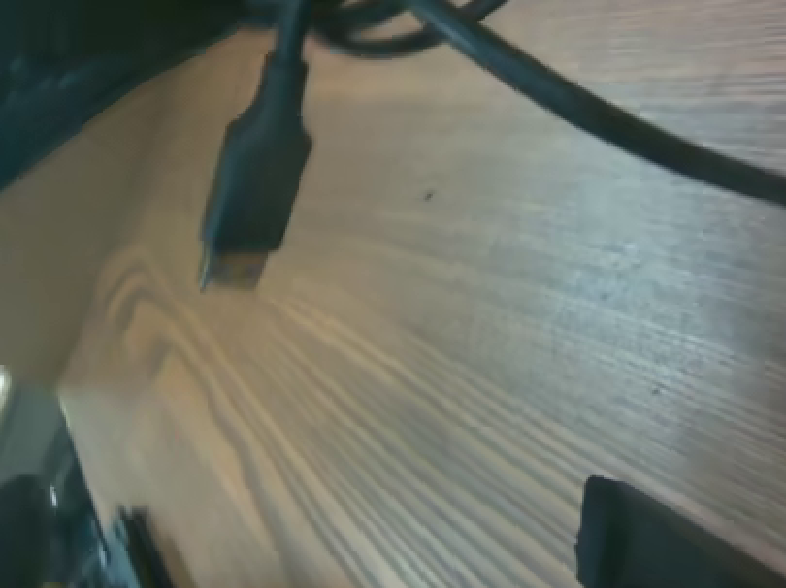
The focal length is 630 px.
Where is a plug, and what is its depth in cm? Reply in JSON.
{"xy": [266, 146], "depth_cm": 11.8}
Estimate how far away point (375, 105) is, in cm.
39.1
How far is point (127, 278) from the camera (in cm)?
72.5
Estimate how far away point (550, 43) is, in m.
0.286
